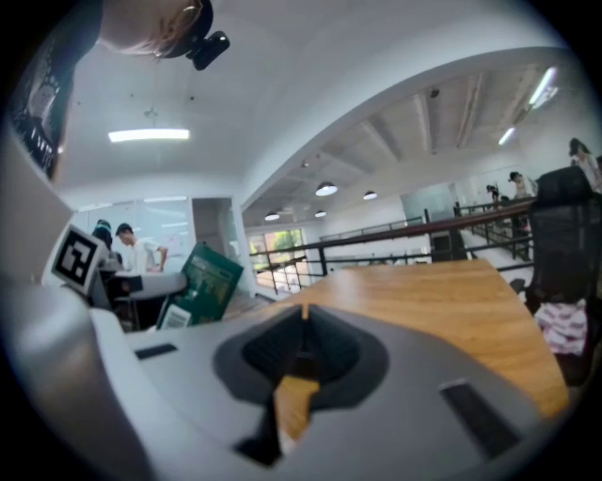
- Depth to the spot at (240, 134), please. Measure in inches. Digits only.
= 107.5
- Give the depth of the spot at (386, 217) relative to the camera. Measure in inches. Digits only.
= 242.5
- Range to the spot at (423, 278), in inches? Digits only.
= 22.3
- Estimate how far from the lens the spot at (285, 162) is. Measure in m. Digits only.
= 1.850
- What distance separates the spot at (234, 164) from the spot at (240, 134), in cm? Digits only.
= 76.8
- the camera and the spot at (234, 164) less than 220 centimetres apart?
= No
